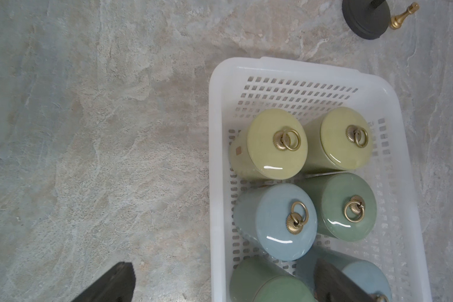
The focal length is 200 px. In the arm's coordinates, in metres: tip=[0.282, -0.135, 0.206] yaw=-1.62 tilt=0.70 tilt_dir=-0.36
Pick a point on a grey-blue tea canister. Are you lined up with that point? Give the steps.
Grey-blue tea canister: at (275, 215)
Going straight down, the gripper lands at: (192, 219)
Error right in the image ≈ 0.081 m
Error up in the image ≈ 0.012 m
Image right, in the arm's axes = (cos(yaw), sin(yaw)) = (cos(-1.62), sin(-1.62)) = (-0.049, -0.999)
Image up, in the arm's axes = (-sin(yaw), cos(yaw)) = (0.999, -0.049)
Move = error right × image right + error up × image up = 0.081 × (-0.049, -0.999) + 0.012 × (0.999, -0.049) = (0.008, -0.082) m
Target = tip + move = (0.282, -0.135) + (0.008, -0.082) = (0.290, -0.217) m
Length of the move = √(0.008² + (-0.082)²) = 0.082 m
Lined up (within 0.02 m)? 0.082 ≥ 0.02, so no
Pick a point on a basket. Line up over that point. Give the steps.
Basket: at (253, 85)
Going straight down, the gripper lands at: (192, 219)
Error right in the image ≈ 0.064 m
Error up in the image ≈ 0.158 m
Image right, in the arm's axes = (cos(yaw), sin(yaw)) = (cos(-1.62), sin(-1.62)) = (-0.049, -0.999)
Image up, in the arm's axes = (-sin(yaw), cos(yaw)) = (0.999, -0.049)
Move = error right × image right + error up × image up = 0.064 × (-0.049, -0.999) + 0.158 × (0.999, -0.049) = (0.155, -0.072) m
Target = tip + move = (0.282, -0.135) + (0.155, -0.072) = (0.437, -0.207) m
Length of the move = √(0.155² + (-0.072)²) = 0.171 m
Lined up already (within 0.02 m)? 0.171 ≥ 0.02, so no
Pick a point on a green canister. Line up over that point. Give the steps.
Green canister: at (341, 194)
Going straight down, the gripper lands at: (192, 219)
Error right in the image ≈ 0.171 m
Error up in the image ≈ 0.032 m
Image right, in the arm's axes = (cos(yaw), sin(yaw)) = (cos(-1.62), sin(-1.62)) = (-0.049, -0.999)
Image up, in the arm's axes = (-sin(yaw), cos(yaw)) = (0.999, -0.049)
Move = error right × image right + error up × image up = 0.171 × (-0.049, -0.999) + 0.032 × (0.999, -0.049) = (0.024, -0.172) m
Target = tip + move = (0.282, -0.135) + (0.024, -0.172) = (0.306, -0.307) m
Length of the move = √(0.024² + (-0.172)²) = 0.174 m
Lined up already (within 0.02 m)? 0.174 ≥ 0.02, so no
